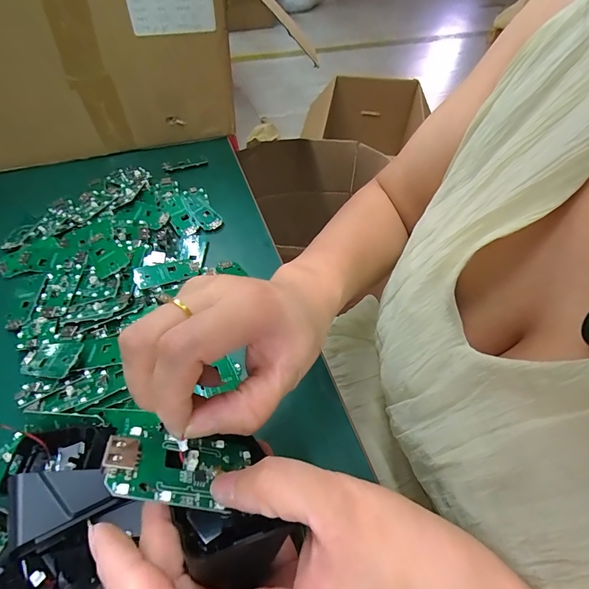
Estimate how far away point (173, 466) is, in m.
0.14
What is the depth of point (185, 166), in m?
0.50
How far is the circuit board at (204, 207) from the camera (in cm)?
44.9
